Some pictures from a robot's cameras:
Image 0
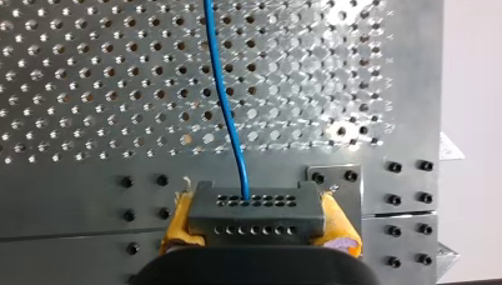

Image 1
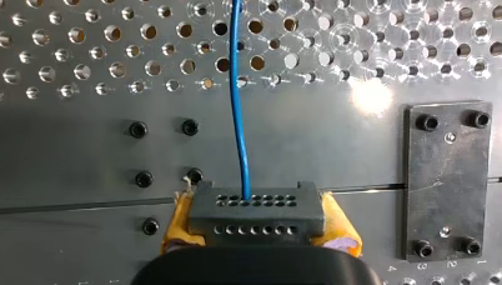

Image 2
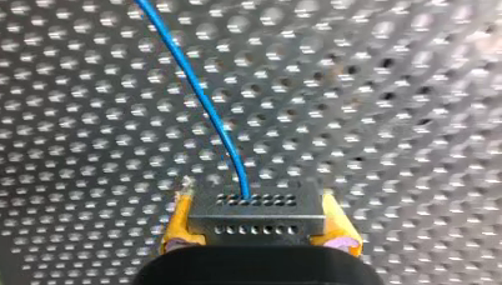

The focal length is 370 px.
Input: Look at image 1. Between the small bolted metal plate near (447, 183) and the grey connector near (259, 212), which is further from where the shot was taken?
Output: The small bolted metal plate
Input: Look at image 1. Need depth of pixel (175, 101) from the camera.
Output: About 22.1 centimetres
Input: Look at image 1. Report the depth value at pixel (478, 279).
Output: About 24.7 centimetres
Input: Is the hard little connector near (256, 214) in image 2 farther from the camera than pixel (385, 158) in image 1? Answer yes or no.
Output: No
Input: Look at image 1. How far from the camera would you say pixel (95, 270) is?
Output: About 23.7 centimetres
